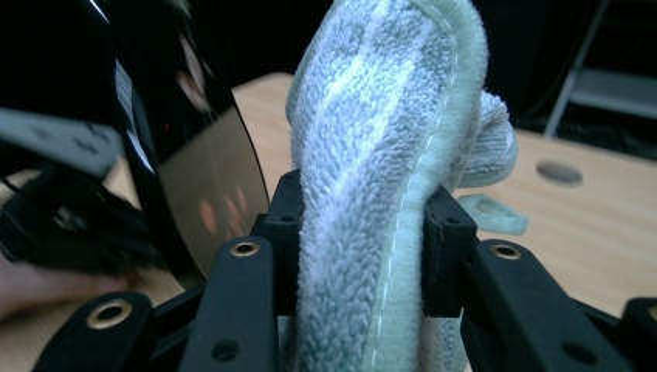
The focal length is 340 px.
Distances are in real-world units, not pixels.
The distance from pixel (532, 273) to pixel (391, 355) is 3.2 cm.
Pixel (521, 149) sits 44.6 cm from the camera.
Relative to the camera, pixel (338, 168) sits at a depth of 8.1 cm.
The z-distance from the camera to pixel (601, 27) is 134.4 cm.
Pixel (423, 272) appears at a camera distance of 8.1 cm.
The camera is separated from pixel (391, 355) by 6.8 cm.
